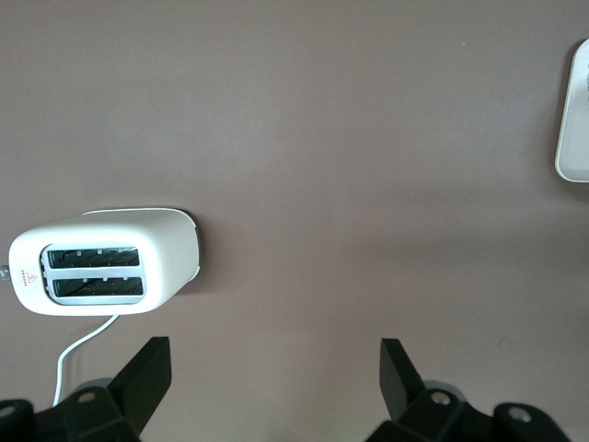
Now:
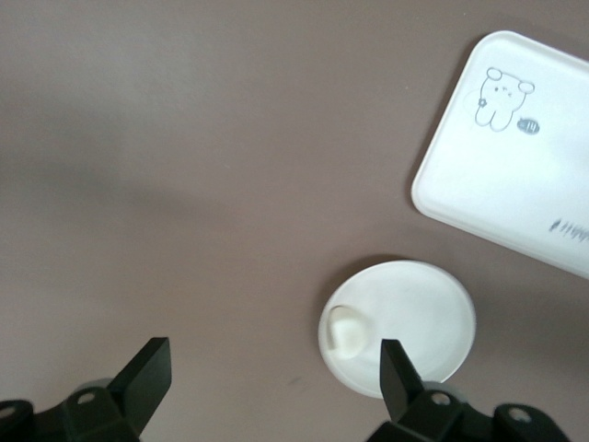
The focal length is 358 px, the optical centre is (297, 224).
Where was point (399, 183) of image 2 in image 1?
[543, 165]
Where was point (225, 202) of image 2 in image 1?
[418, 219]
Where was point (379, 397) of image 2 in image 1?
[577, 334]
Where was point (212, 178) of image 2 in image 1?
[404, 205]
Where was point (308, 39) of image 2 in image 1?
[450, 87]
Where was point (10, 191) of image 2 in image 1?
[260, 260]
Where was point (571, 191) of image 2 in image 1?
out of view
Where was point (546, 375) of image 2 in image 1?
out of view
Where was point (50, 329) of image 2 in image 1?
[305, 355]
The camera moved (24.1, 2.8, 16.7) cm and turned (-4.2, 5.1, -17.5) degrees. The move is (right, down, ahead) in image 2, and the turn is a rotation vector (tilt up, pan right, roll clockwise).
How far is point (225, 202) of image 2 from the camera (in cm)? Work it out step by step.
Same point in image 1: (418, 219)
Lens distortion: small
Corrected for the turn = (418, 219) rotated by (4.2, -5.1, 17.5) degrees = (384, 225)
Shift in x = 384 - 225 = 159 px
Pixels from centre = 384 - 297 = 87 px
Depth = (focal length * move right - pixels from centre * move ahead) / shift = (358 * 24.1 - 87 * 16.7) / 159 = (8627.8 - 1452.9) / 159 = 7174.9 / 159 = 45.1 cm
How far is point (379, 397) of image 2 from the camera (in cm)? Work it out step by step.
Same point in image 1: (577, 334)
Lens distortion: small
Corrected for the turn = (577, 334) rotated by (4.2, -5.1, 17.5) degrees = (486, 368)
Shift in x = 486 - 379 = 107 px
Pixels from centre = 486 - 297 = 189 px
Depth = (focal length * move right - pixels from centre * move ahead) / shift = (358 * 24.1 - 189 * 16.7) / 107 = (8627.8 - 3156.3) / 107 = 5471.5 / 107 = 51.1 cm
